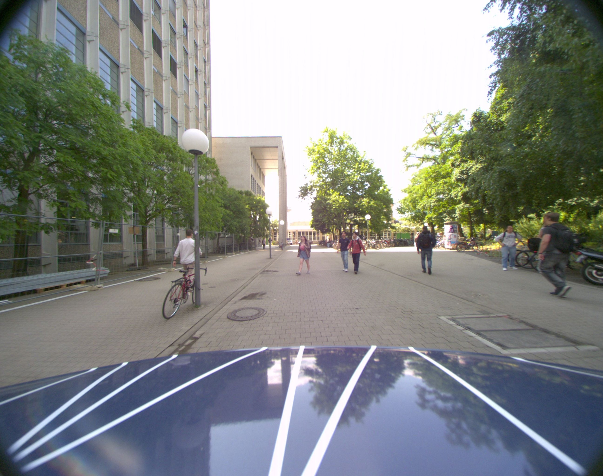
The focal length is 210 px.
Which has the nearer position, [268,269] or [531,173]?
[531,173]

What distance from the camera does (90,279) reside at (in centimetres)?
707

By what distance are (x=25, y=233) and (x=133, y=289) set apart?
2829mm

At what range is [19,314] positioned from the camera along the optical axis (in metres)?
4.50

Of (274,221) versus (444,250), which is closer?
(444,250)

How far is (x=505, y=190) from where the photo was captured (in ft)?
25.8

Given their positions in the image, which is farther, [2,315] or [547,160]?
[547,160]

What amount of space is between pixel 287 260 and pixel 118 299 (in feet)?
36.1

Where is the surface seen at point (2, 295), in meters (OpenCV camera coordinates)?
(-7.06, 1.30, 4.97)

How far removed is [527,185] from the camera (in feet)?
24.0

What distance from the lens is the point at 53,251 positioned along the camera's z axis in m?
11.9

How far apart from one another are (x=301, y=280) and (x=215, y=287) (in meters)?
3.04

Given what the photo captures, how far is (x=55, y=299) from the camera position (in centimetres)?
567

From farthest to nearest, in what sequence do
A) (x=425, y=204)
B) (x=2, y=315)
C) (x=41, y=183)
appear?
(x=425, y=204) → (x=41, y=183) → (x=2, y=315)

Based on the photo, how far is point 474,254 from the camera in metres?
13.8

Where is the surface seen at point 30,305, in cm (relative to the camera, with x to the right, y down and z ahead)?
(-663, 159, 517)

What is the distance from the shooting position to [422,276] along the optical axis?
796cm

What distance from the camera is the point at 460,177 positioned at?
17093 mm

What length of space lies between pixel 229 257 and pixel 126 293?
40.2 ft

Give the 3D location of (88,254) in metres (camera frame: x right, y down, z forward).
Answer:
(-14.53, 0.98, 14.33)

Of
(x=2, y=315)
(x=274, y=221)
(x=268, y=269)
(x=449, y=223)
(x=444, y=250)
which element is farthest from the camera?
(x=274, y=221)

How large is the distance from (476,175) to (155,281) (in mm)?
14118

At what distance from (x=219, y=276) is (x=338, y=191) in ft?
86.6
